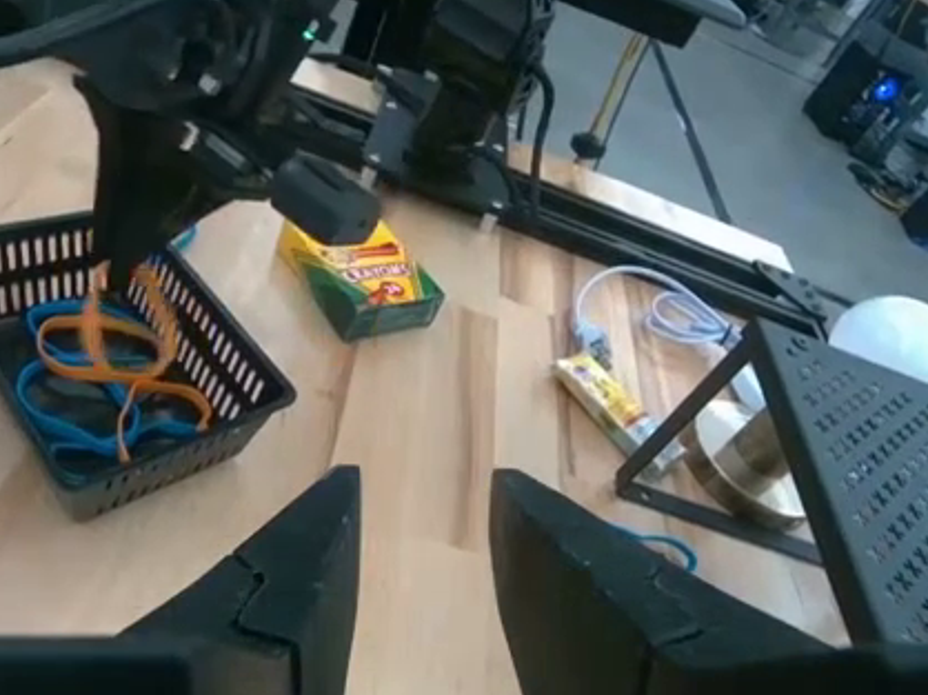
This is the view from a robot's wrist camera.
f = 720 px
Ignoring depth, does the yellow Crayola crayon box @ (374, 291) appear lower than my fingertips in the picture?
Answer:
No.
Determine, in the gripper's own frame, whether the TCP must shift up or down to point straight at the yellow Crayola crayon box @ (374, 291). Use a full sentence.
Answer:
In the gripper frame, the vertical direction toward the yellow Crayola crayon box @ (374, 291) is down.
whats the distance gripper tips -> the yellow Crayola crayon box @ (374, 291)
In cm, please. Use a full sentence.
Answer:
From the fingertips, the distance to the yellow Crayola crayon box @ (374, 291) comes to 35.0 cm.
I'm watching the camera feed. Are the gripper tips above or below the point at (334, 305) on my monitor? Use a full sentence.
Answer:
The gripper tips appear below the point at (334, 305) in the shot.
